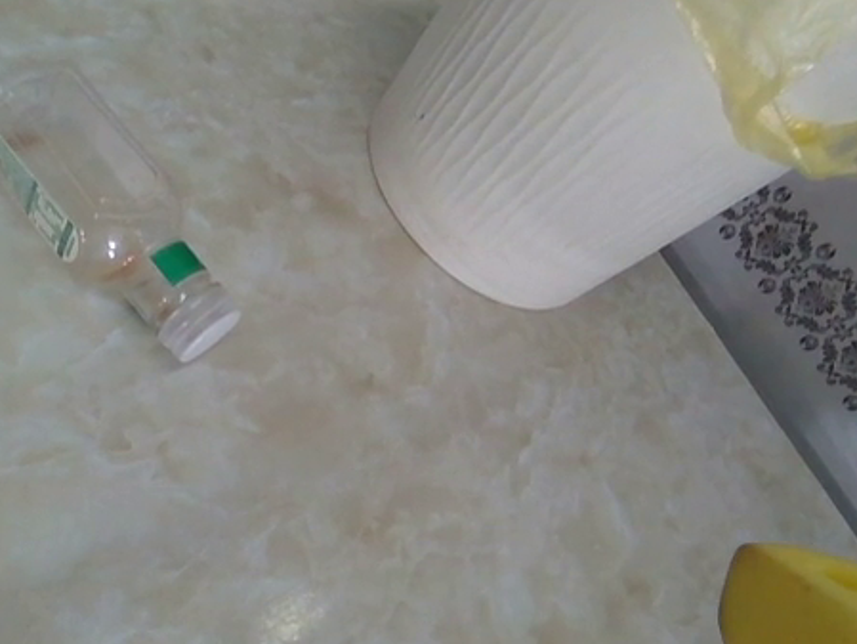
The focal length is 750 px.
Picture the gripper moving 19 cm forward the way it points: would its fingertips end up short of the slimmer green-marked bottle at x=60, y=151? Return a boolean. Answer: True
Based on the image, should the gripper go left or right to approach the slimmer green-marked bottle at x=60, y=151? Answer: Left
